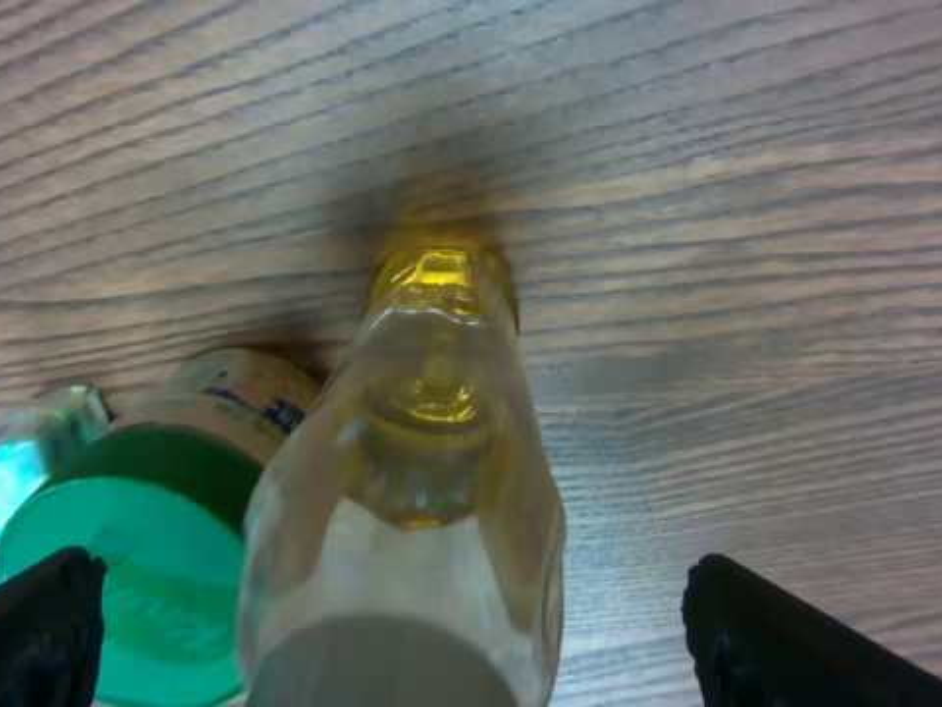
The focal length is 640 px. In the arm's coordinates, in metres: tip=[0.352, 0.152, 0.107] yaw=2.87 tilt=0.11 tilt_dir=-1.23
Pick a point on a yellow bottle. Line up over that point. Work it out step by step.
Yellow bottle: at (401, 609)
Spot straight below the gripper: (434, 341)
Offset right in the image ≈ 0.001 m
Offset up in the image ≈ 0.019 m, ignoring height (the point only appears below the landing spot because of the viewpoint)
Image right, in the arm's axes = (cos(yaw), sin(yaw)) = (cos(2.87), sin(2.87)) = (-0.963, 0.268)
Image up, in the arm's axes = (-sin(yaw), cos(yaw)) = (-0.268, -0.963)
Move = offset right × image right + offset up × image up = 0.001 × (-0.963, 0.268) + 0.019 × (-0.268, -0.963) = (-0.006, -0.018) m
Target = tip + move = (0.352, 0.152) + (-0.006, -0.018) = (0.346, 0.134) m
Distance to move = √((-0.006)² + (-0.018)²) = 0.019 m
Lined up to begin with (within 0.02 m)? 0.019 < 0.02, so yes
